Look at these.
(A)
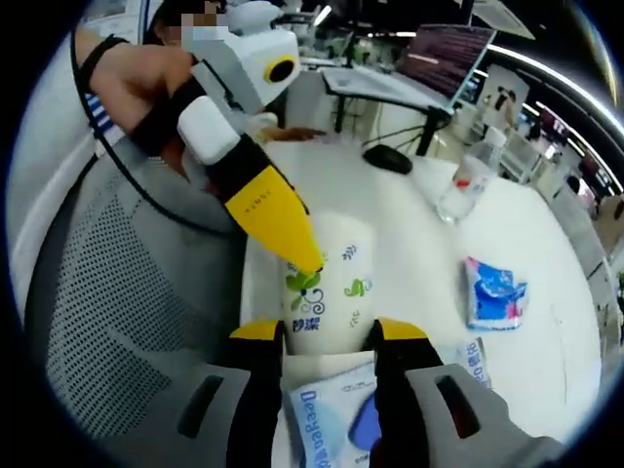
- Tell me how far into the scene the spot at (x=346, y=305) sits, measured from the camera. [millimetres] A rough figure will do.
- Roughly 98 millimetres.
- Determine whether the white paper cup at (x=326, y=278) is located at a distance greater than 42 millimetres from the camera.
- yes
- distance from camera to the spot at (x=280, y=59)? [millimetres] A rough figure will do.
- Estimated at 104 millimetres.
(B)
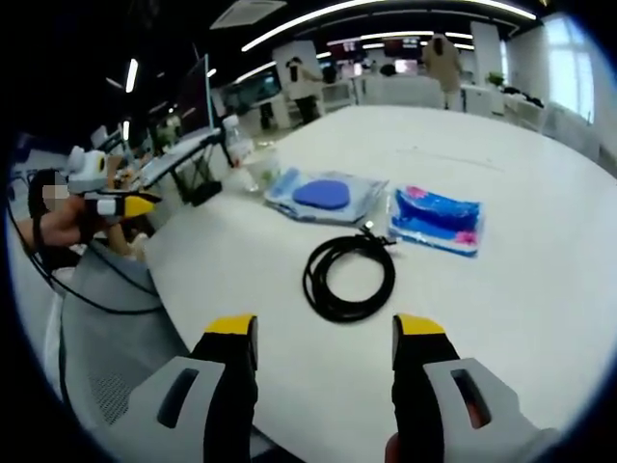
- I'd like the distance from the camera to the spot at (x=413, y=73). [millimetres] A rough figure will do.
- I'd estimate 2266 millimetres.
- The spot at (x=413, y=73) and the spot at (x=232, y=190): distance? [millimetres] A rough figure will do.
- Just about 3356 millimetres.
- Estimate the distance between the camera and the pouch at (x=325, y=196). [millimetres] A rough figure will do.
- 340 millimetres.
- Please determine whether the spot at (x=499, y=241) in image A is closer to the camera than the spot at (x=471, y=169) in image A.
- no
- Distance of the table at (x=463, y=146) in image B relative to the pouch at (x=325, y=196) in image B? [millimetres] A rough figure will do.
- My estimate is 413 millimetres.
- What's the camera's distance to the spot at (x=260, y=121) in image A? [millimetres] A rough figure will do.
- About 722 millimetres.
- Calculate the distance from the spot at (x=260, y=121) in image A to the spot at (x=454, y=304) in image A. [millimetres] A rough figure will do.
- About 842 millimetres, straight-line.
